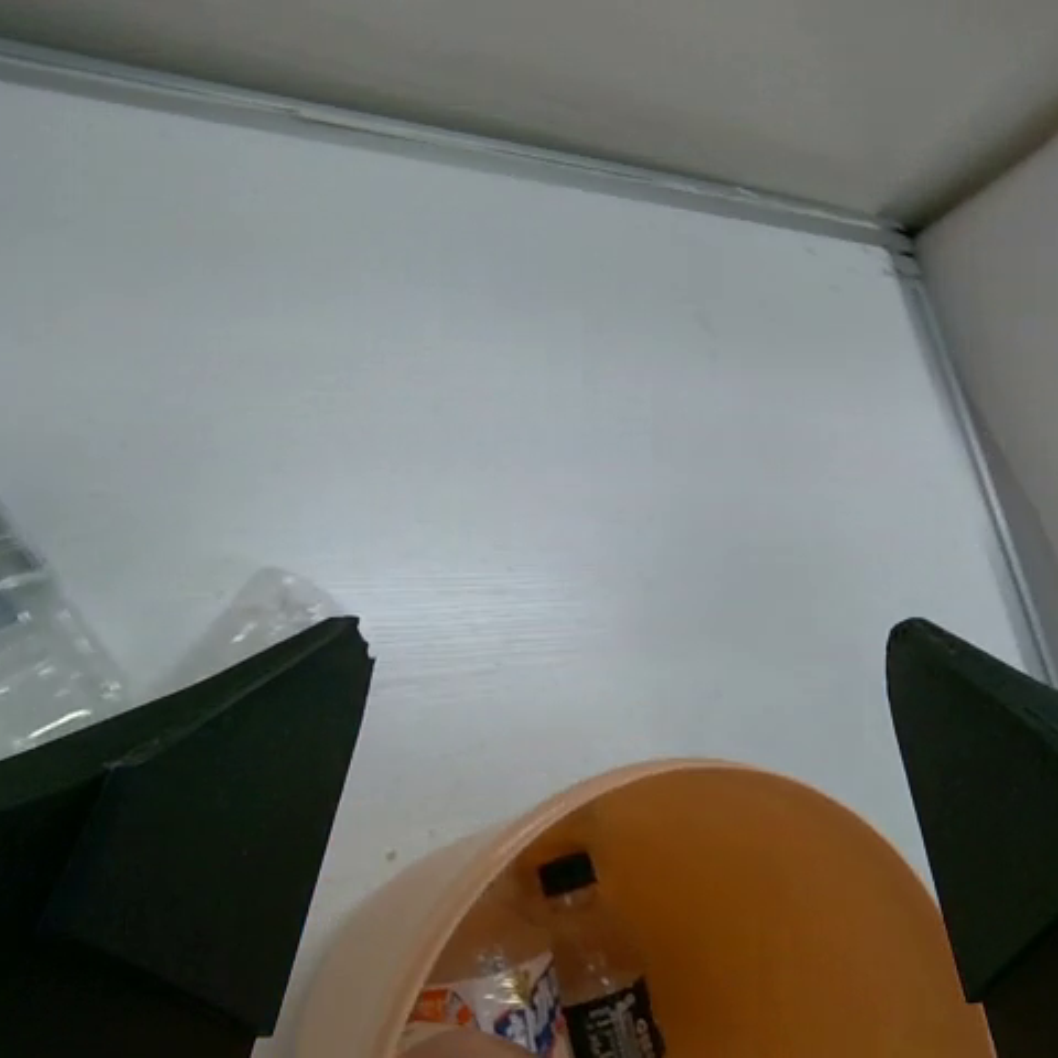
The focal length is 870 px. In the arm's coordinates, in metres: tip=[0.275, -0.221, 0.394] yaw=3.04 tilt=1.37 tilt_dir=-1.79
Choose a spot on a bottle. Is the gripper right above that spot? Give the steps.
Bottle: at (611, 1023)
Spot straight below the gripper: (298, 852)
Error right in the picture ≈ 0.156 m
Error up in the picture ≈ -0.082 m
Picture right, in the arm's axes = (cos(yaw), sin(yaw)) = (cos(3.04), sin(3.04)) = (-0.995, 0.101)
Picture up, in the arm's axes = (-sin(yaw), cos(yaw)) = (-0.101, -0.995)
Move = error right × picture right + error up × picture up = 0.156 × (-0.995, 0.101) + (-0.082) × (-0.101, -0.995) = (-0.147, 0.097) m
New position = tip + move = (0.275, -0.221) + (-0.147, 0.097) = (0.128, -0.124) m
Distance to move = √((-0.147)² + 0.097²) = 0.176 m
Lined up (within 0.02 m)? 0.176 ≥ 0.02, so no
